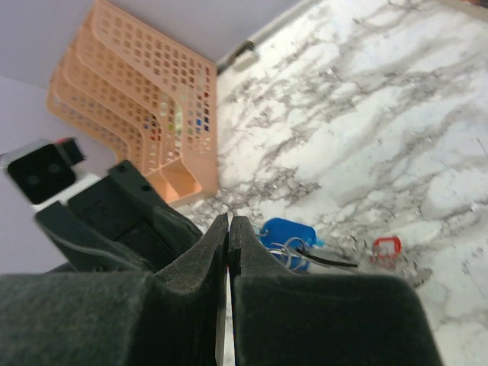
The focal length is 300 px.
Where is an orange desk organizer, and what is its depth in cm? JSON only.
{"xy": [127, 85], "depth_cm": 62.1}
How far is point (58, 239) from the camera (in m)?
0.21
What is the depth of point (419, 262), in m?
0.34
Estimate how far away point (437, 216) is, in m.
0.34
